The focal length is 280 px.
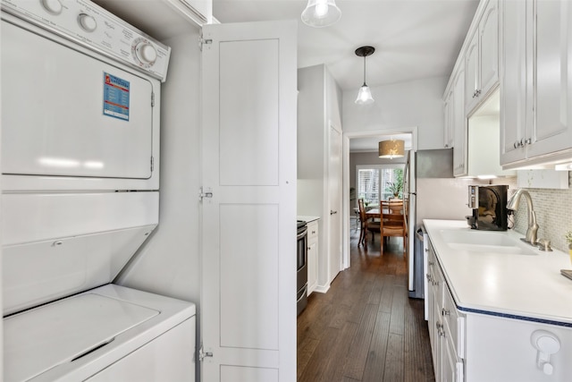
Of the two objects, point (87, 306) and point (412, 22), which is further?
point (412, 22)

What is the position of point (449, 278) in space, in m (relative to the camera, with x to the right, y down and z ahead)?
(0.65, 0.35, 1.10)

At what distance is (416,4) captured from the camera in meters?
2.08

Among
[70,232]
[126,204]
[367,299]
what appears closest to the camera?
[70,232]

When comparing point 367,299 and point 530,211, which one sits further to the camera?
point 367,299

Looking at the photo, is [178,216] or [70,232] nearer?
[70,232]

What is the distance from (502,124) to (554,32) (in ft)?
1.73

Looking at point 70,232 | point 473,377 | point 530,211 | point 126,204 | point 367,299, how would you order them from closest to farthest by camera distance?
point 473,377, point 70,232, point 126,204, point 530,211, point 367,299

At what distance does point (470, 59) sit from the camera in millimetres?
2020

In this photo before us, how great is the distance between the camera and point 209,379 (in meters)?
1.39

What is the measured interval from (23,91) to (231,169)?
31.1 inches

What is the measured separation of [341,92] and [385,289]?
2.71 meters

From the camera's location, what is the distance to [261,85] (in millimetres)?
1350

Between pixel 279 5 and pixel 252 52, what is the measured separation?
1067 mm

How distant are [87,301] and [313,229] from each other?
7.00 ft

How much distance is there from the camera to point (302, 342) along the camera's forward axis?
2215 mm

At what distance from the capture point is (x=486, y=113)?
1963mm

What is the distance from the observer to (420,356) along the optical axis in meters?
2.01

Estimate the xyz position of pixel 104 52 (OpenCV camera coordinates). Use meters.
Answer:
(-0.75, -0.57, 1.15)

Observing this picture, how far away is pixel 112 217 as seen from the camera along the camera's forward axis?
1222mm

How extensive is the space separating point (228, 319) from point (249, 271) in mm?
268

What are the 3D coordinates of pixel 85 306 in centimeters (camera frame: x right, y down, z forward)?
(-91, 52, 125)

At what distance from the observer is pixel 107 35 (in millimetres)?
1146
